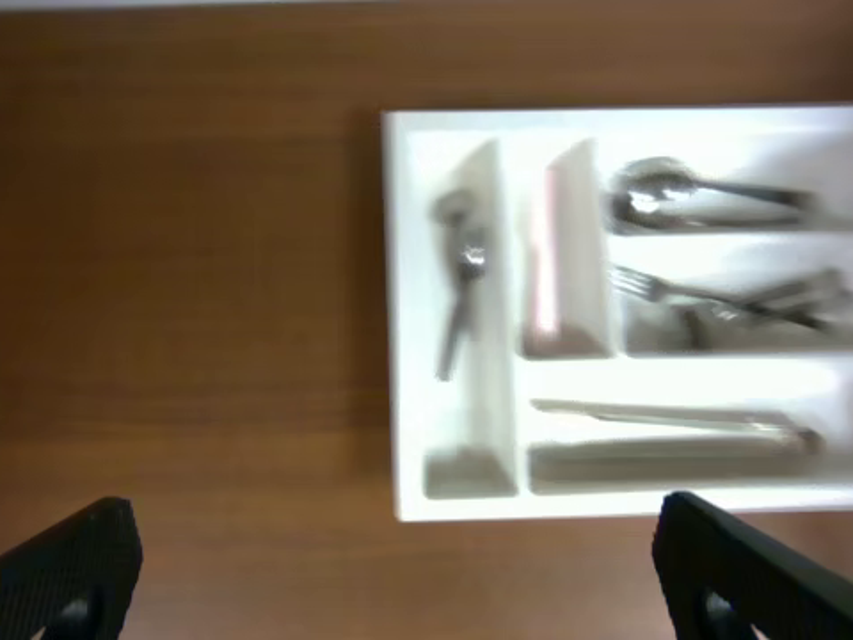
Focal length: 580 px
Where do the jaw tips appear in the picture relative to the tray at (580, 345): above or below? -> Below
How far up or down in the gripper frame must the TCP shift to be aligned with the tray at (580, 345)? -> Down 16.4 cm
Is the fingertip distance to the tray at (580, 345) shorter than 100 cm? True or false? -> True
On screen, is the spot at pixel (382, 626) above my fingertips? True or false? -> False
